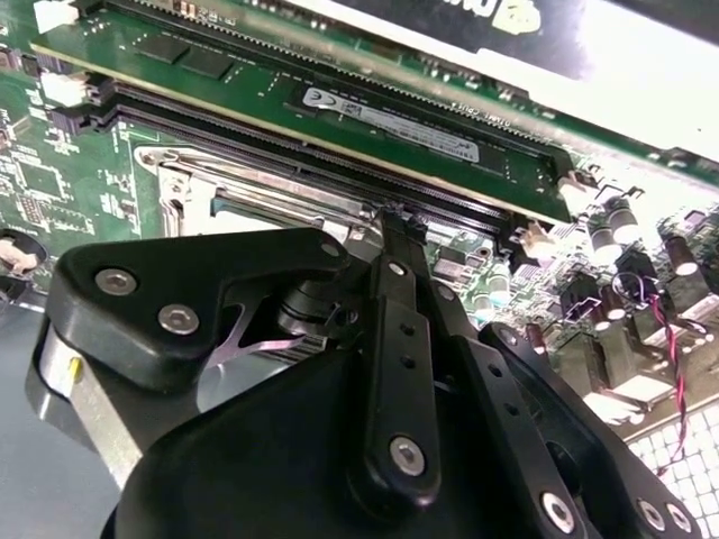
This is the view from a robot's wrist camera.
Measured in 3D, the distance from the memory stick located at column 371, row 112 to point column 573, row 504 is 3.8 in.
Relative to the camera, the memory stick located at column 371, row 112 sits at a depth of 4.6 in.
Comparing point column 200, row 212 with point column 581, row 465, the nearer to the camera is point column 581, row 465.
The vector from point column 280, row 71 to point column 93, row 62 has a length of 1.7 in.
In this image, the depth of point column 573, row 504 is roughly 2.6 in.
